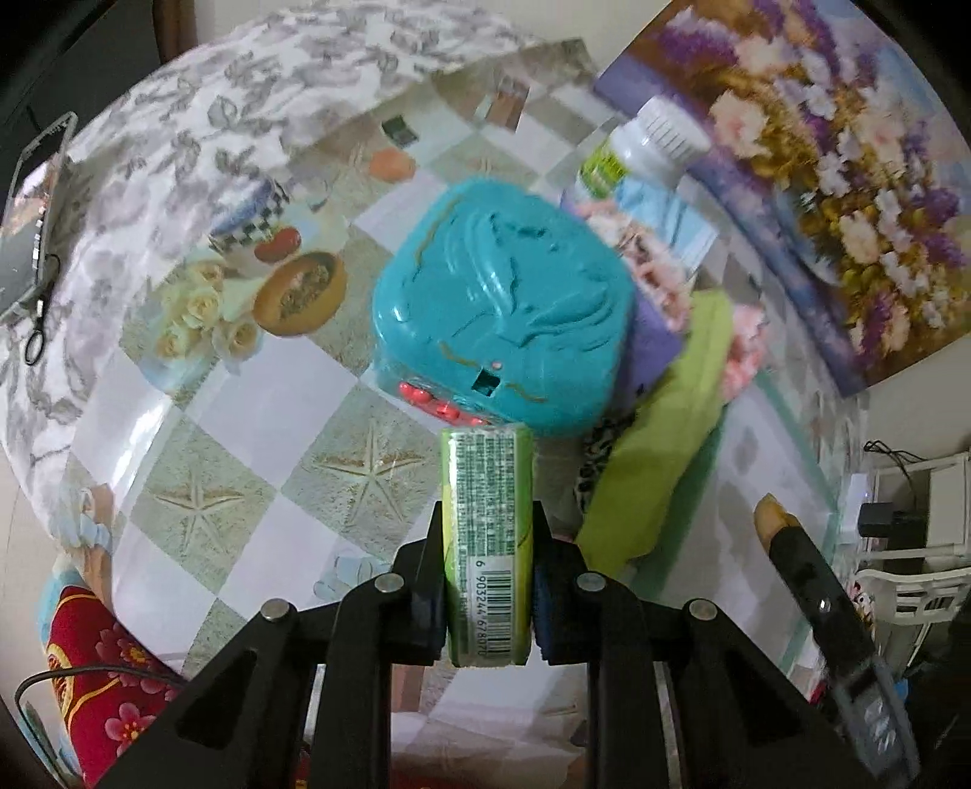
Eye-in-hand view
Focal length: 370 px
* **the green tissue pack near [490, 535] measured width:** 2.2 centimetres.
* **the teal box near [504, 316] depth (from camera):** 10.3 centimetres.
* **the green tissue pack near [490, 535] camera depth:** 8.7 centimetres.
